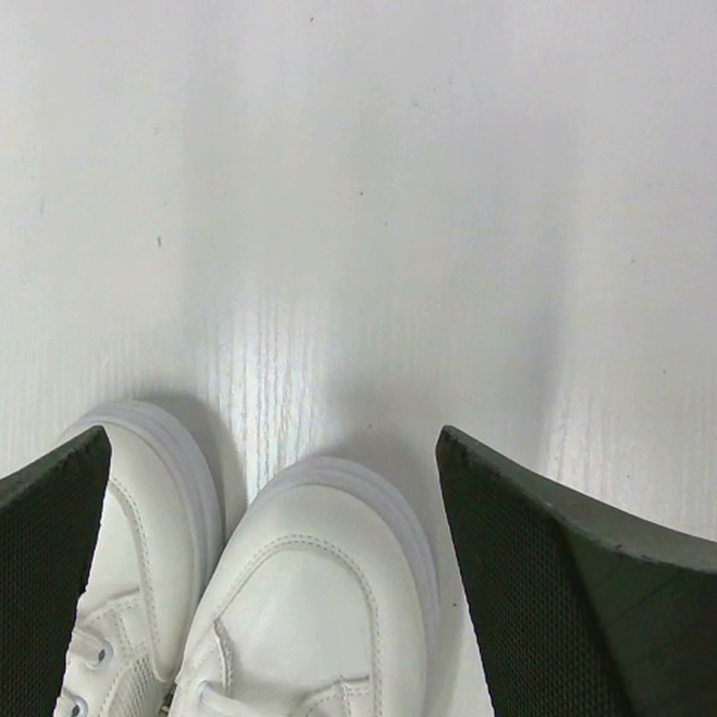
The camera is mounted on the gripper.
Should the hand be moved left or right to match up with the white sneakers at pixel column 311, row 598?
Right, as far as I can tell.
